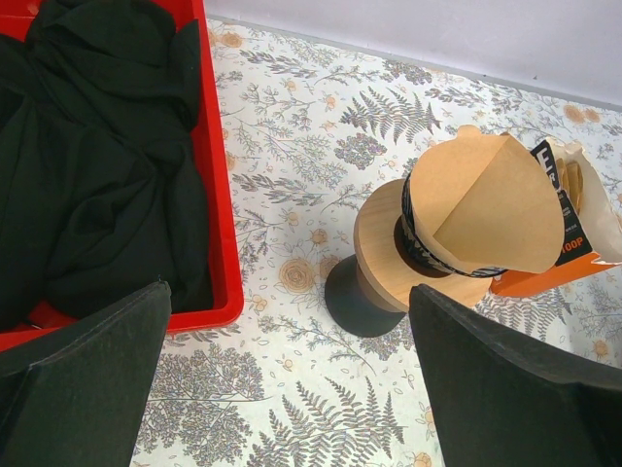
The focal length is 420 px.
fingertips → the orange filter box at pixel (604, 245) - 42 cm
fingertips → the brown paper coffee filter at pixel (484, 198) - 22 cm
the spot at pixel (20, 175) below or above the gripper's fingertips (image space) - above
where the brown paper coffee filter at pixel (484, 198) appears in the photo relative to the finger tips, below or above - above
